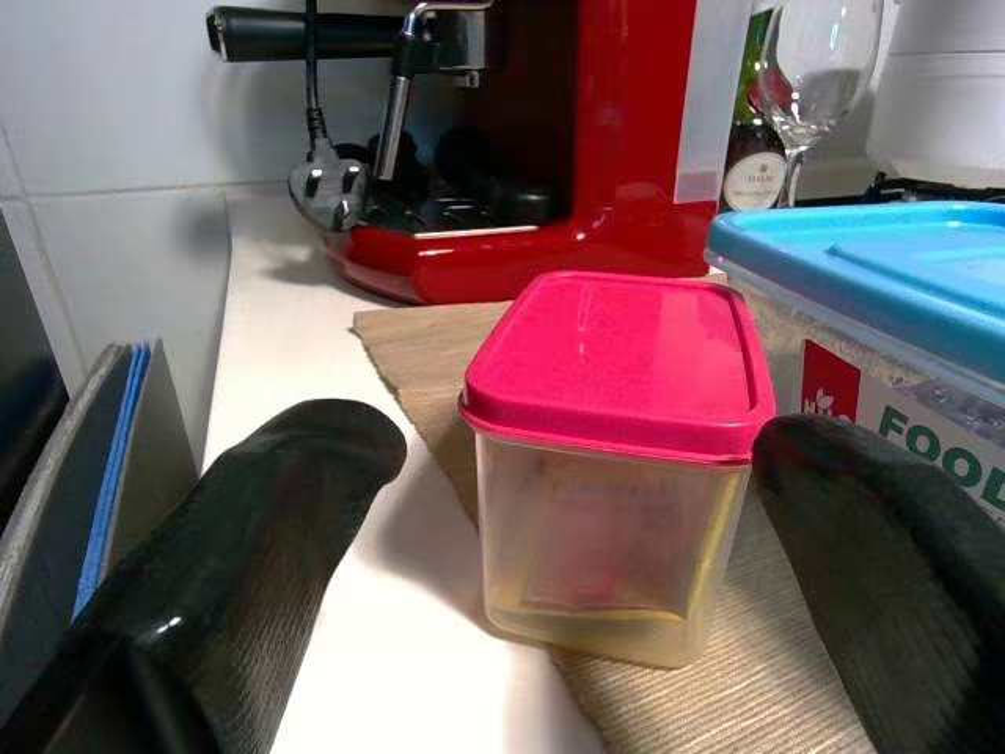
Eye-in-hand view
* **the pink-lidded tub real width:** 2 inches
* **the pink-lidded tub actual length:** 4 inches
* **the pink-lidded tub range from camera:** 5 inches
